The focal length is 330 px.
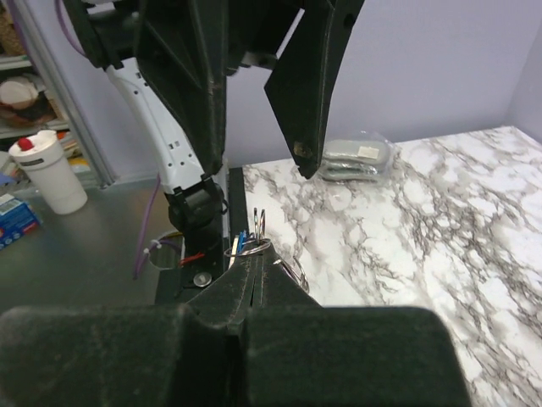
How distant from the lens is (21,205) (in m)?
0.67

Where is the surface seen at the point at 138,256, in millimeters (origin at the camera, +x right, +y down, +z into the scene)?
(-252, 96, 620)

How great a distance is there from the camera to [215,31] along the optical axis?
0.440 feet

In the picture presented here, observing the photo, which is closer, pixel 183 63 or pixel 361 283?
pixel 183 63

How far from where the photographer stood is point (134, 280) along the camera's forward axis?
57.5 centimetres

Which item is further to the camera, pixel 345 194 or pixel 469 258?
pixel 345 194

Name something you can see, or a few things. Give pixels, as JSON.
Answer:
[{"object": "clear bag", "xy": [356, 157]}]

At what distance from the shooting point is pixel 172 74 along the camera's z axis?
168 mm

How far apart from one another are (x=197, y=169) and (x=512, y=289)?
0.51 meters

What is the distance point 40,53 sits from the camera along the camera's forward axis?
62.4 cm

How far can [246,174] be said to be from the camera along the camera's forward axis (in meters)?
0.80

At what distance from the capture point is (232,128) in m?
0.80

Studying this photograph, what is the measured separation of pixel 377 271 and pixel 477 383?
0.643ft

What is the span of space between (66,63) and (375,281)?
2.341 ft

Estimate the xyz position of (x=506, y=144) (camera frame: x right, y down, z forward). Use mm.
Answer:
(563, -146, 792)

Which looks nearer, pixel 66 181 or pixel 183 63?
pixel 183 63

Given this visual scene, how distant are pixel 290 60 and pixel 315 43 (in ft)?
0.07

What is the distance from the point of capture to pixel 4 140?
2100 millimetres
